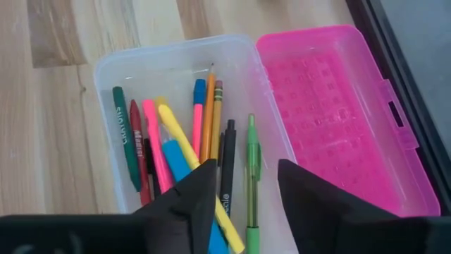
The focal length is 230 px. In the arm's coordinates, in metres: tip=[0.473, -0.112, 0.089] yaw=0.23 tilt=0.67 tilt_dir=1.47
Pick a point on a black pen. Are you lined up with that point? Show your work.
Black pen: pixel (230, 132)
Going straight down, the gripper lands at: (210, 178)
Error right in the picture: about 0.014 m
Error up in the picture: about 0.039 m
Picture right, in the arm's axes = (cos(yaw), sin(yaw)) = (cos(0.23), sin(0.23)) = (0.974, 0.228)
Picture up, in the arm's axes = (-sin(yaw), cos(yaw)) = (-0.228, 0.974)
Move = error right * picture right + error up * picture up = 0.014 * (0.974, 0.228) + 0.039 * (-0.228, 0.974) = (0.005, 0.041) m
Target = tip + move = (0.473, -0.112) + (0.005, 0.041) = (0.478, -0.071) m
Length of the move = sqrt(0.005^2 + 0.041^2) = 0.041 m
Lined up (within 0.02 m)? 0.041 >= 0.02, so no
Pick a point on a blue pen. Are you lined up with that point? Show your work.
Blue pen: pixel (180, 170)
Going straight down, the gripper lands at: (210, 178)
Error right in the picture: about -0.028 m
Error up in the picture: about 0.004 m
Picture right, in the arm's axes = (cos(yaw), sin(yaw)) = (cos(0.23), sin(0.23)) = (0.974, 0.228)
Picture up, in the arm's axes = (-sin(yaw), cos(yaw)) = (-0.228, 0.974)
Move = error right * picture right + error up * picture up = -0.028 * (0.974, 0.228) + 0.004 * (-0.228, 0.974) = (-0.028, -0.002) m
Target = tip + move = (0.473, -0.112) + (-0.028, -0.002) = (0.445, -0.114) m
Length of the move = sqrt((-0.028)^2 + (-0.002)^2) = 0.028 m
Lined up (within 0.02 m)? 0.028 >= 0.02, so no
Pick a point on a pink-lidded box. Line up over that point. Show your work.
Pink-lidded box: pixel (353, 140)
Going straight down, the gripper lands at: (210, 178)
Error right in the picture: about 0.155 m
Error up in the picture: about 0.042 m
Picture right, in the arm's axes = (cos(yaw), sin(yaw)) = (cos(0.23), sin(0.23)) = (0.974, 0.228)
Picture up, in the arm's axes = (-sin(yaw), cos(yaw)) = (-0.228, 0.974)
Move = error right * picture right + error up * picture up = 0.155 * (0.974, 0.228) + 0.042 * (-0.228, 0.974) = (0.141, 0.076) m
Target = tip + move = (0.473, -0.112) + (0.141, 0.076) = (0.614, -0.036) m
Length of the move = sqrt(0.141^2 + 0.076^2) = 0.160 m
Lined up already (within 0.02 m)? 0.160 >= 0.02, so no
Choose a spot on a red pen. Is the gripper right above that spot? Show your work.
Red pen: pixel (135, 118)
Going straight down, the gripper lands at: (210, 178)
Error right in the picture: about -0.065 m
Error up in the picture: about 0.045 m
Picture right, in the arm's axes = (cos(yaw), sin(yaw)) = (cos(0.23), sin(0.23)) = (0.974, 0.228)
Picture up, in the arm's axes = (-sin(yaw), cos(yaw)) = (-0.228, 0.974)
Move = error right * picture right + error up * picture up = -0.065 * (0.974, 0.228) + 0.045 * (-0.228, 0.974) = (-0.074, 0.029) m
Target = tip + move = (0.473, -0.112) + (-0.074, 0.029) = (0.399, -0.083) m
Length of the move = sqrt((-0.074)^2 + 0.029^2) = 0.079 m
Lined up (within 0.02 m)? 0.079 >= 0.02, so no
